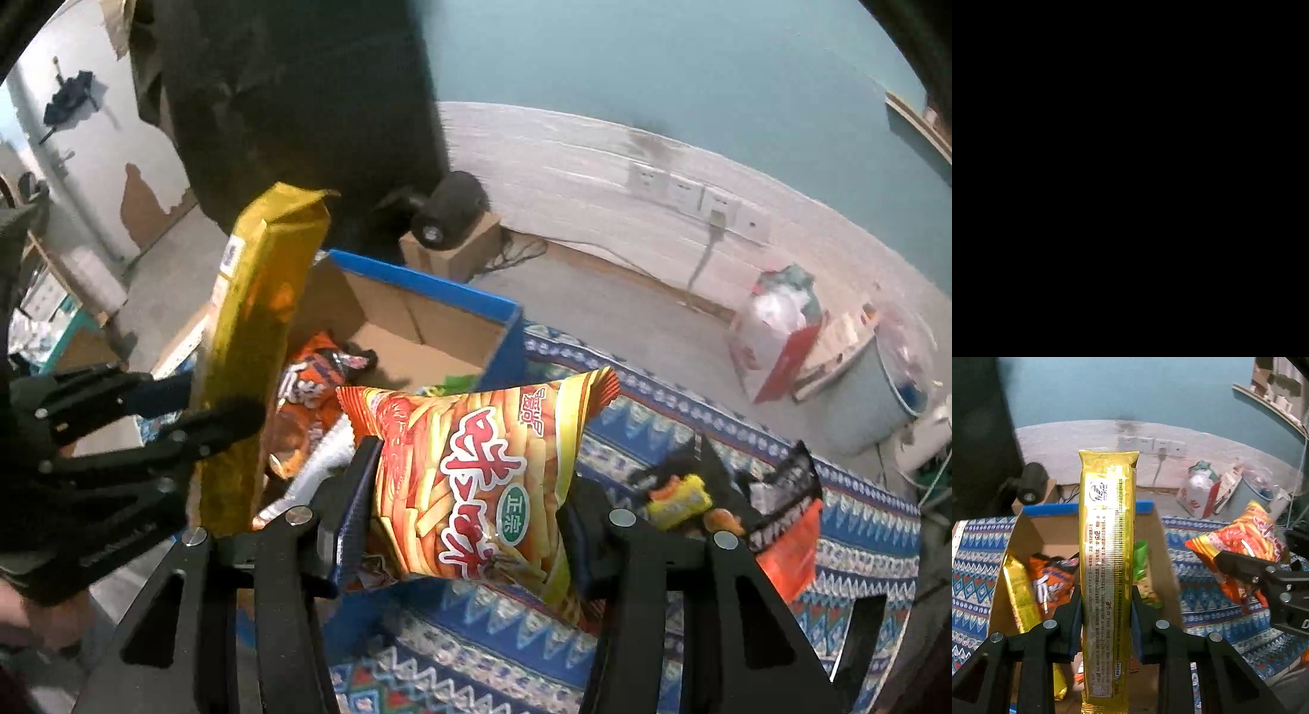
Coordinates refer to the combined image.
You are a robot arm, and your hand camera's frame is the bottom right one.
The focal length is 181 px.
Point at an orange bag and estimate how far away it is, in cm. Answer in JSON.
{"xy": [1049, 580], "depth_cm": 24.1}
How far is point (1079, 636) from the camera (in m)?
0.085
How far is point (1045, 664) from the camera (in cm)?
5.2
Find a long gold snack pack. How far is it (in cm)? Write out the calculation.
Location: (1107, 568)
Opposite edges: (1079, 582), (1132, 583)
Size in the image = sqrt((1132 - 1079)^2 + (583 - 582)^2) = 53 px
Physical size: about 2.9 cm
Depth = focal length * physical size / size in the image = 181 * 2.9 / 53 = 9.9 cm
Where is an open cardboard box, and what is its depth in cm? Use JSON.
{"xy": [1036, 533], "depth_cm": 32.6}
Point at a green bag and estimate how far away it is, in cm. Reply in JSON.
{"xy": [1141, 563], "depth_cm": 28.7}
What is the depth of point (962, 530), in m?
0.378
